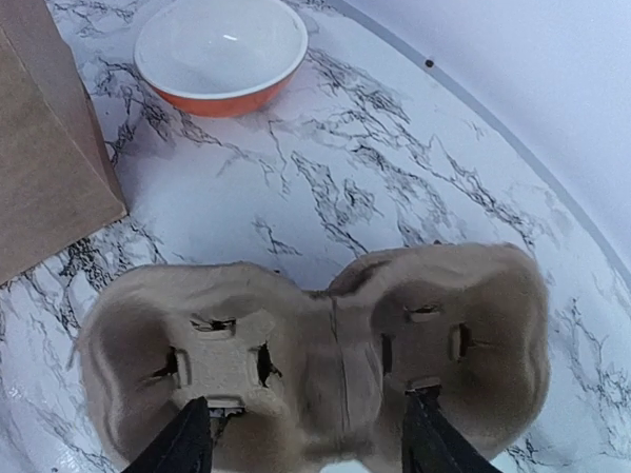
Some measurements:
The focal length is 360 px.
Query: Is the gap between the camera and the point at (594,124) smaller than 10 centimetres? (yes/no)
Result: No.
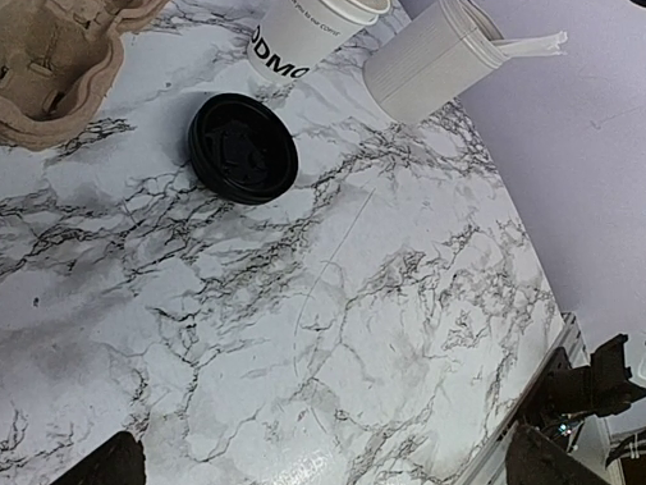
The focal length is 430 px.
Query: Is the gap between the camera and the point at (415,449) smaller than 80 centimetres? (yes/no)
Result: Yes.
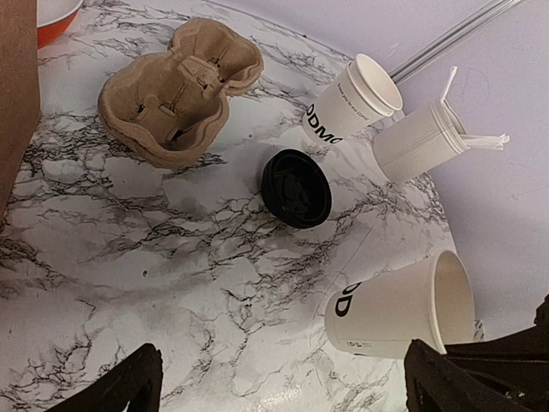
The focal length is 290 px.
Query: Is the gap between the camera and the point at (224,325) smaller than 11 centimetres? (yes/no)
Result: No.
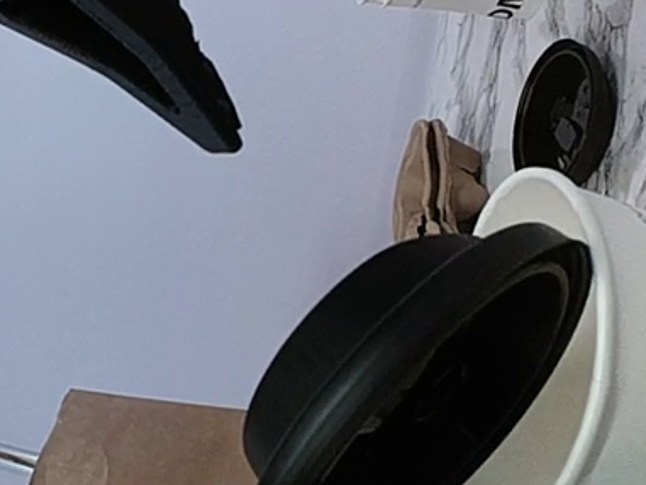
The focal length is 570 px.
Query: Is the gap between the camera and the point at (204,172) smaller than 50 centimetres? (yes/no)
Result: No.
